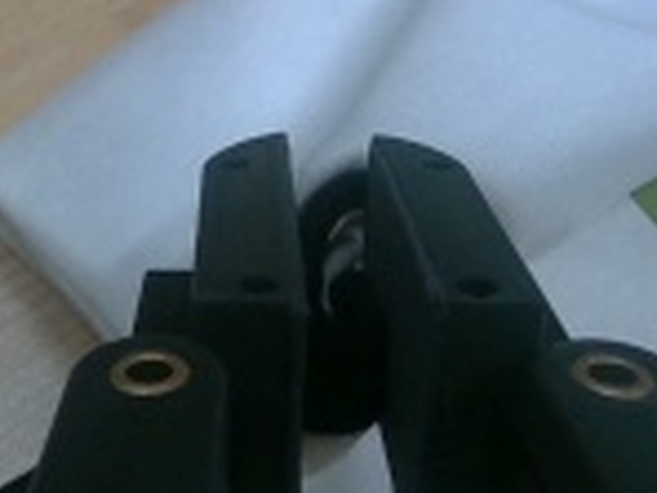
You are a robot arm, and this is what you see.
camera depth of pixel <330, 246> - 11.5 cm
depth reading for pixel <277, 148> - 11.4 cm
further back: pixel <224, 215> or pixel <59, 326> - pixel <59, 326>
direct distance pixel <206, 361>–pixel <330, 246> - 4.4 cm
